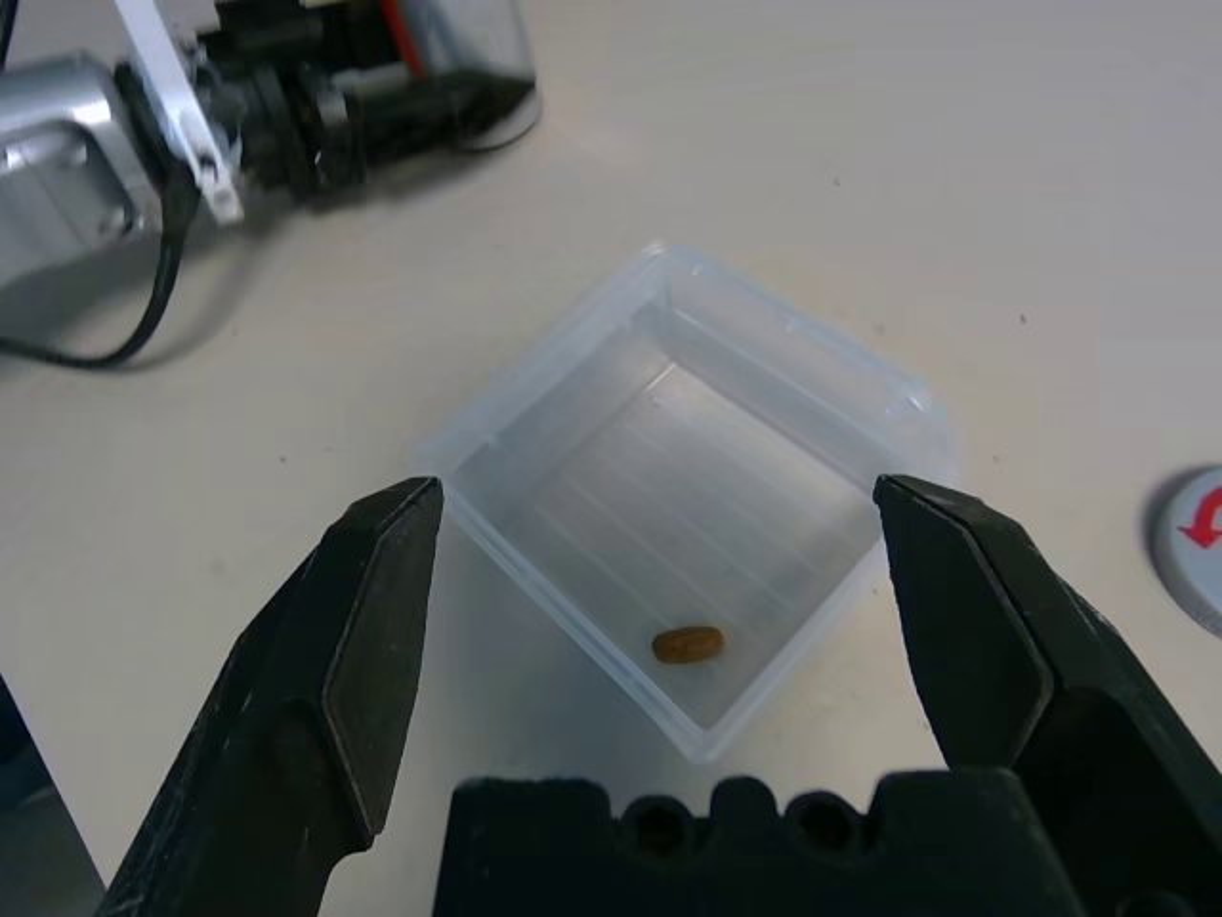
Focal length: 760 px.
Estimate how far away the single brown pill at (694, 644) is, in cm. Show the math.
Physical size ~ 2.1 cm
Edges: (652, 649), (726, 641)
Apparent size = sqrt((726 - 652)**2 + (649 - 641)**2) = 74 px
Distance = focal length * physical size / apparent size = 760 * 2.1 / 74 = 21.6 cm
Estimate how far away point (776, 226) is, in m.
0.306
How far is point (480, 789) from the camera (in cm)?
6.5
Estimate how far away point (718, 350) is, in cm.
26.7
